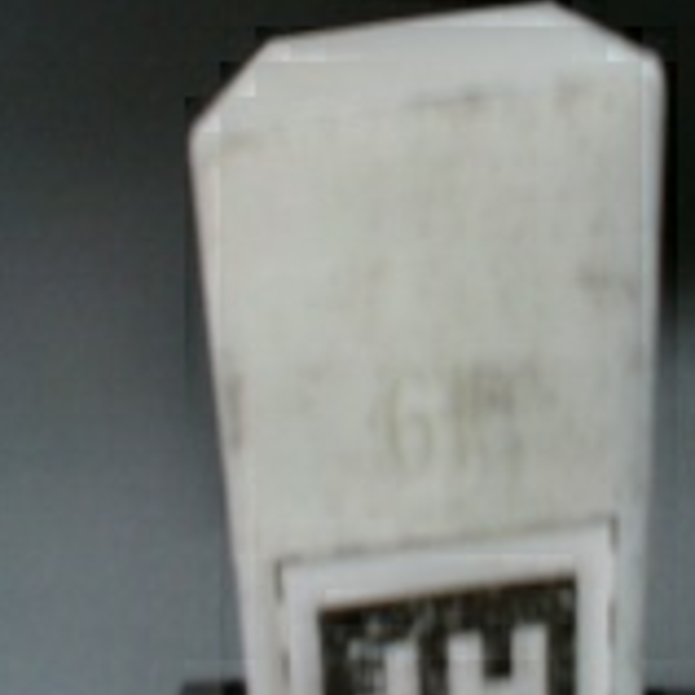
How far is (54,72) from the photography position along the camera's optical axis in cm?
9.1

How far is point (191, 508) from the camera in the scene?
0.10 m

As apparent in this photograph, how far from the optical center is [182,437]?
10.0cm

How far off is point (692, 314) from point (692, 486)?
15mm

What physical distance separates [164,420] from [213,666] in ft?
0.08

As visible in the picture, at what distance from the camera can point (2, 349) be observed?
0.324ft

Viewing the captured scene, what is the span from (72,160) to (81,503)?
2.8 centimetres

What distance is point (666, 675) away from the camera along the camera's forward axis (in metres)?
0.10

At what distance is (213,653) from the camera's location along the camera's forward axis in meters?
0.11

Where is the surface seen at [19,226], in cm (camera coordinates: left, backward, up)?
(4.3, -9.5, 0.9)

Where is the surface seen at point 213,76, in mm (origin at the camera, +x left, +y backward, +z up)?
(17, -90, 19)

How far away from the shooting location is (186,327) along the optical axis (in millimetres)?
97

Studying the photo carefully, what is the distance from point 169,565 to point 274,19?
1.85 inches

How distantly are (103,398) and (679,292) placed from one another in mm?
80

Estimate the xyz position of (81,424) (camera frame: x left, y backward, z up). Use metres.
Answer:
(0.037, -0.100, -0.006)

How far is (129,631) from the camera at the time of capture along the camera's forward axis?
10.6cm

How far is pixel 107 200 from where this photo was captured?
9.4cm
